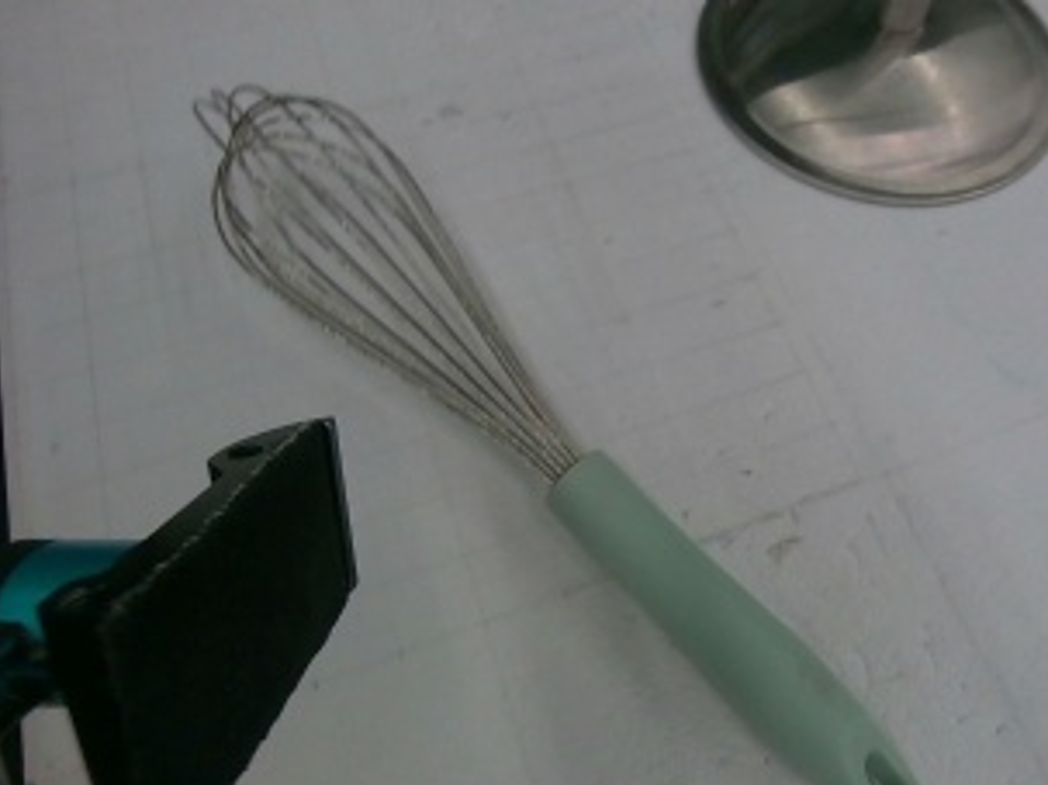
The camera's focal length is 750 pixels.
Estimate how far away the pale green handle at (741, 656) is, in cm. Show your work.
True span ≈ 2.3 cm
Edges: (714, 684), (777, 621)
Apparent span = √((777 − 714)² + (684 − 621)²) = 89 px
Distance = focal length × true span ÷ apparent span = 750 × 2.3 ÷ 89 = 19.4 cm
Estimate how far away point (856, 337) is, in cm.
24.8
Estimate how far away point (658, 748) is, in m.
0.20
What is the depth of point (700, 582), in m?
0.19
